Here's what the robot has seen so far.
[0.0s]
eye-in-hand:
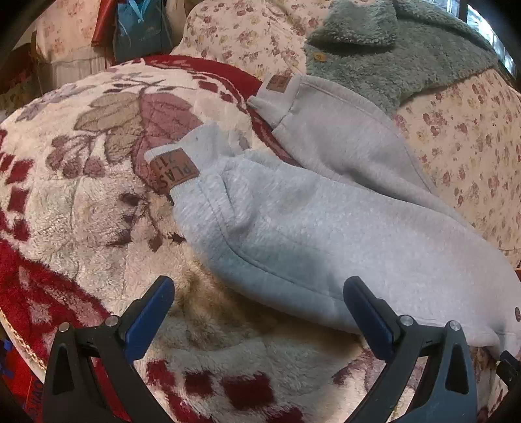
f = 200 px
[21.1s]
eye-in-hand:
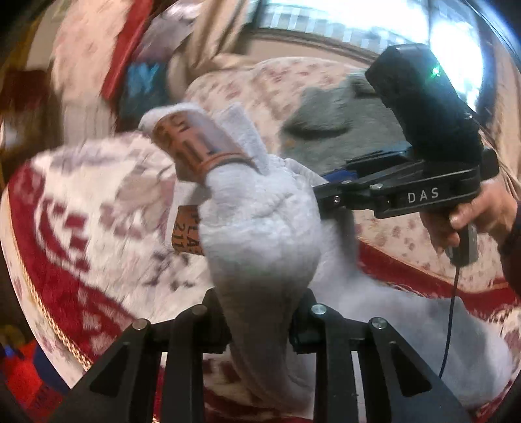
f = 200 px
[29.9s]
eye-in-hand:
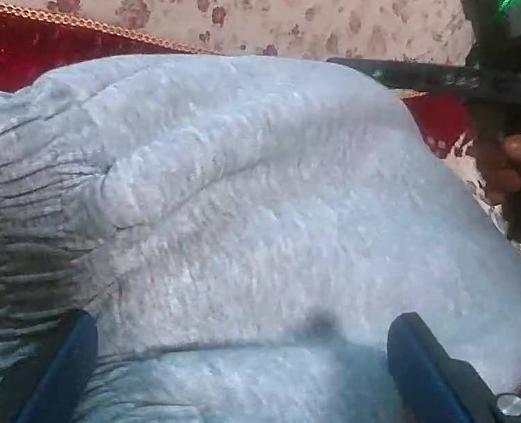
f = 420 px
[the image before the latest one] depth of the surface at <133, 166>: 28.9 centimeters.
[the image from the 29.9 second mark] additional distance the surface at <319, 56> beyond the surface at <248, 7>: 9.8 centimeters.
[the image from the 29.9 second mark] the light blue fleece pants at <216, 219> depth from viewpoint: 12.7 centimeters.
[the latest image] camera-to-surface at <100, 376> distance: 10.0 centimeters.
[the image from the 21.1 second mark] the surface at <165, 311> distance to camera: 20.5 centimeters.
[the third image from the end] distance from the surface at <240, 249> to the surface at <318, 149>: 22.7 centimeters.
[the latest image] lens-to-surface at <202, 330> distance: 11.7 centimeters.
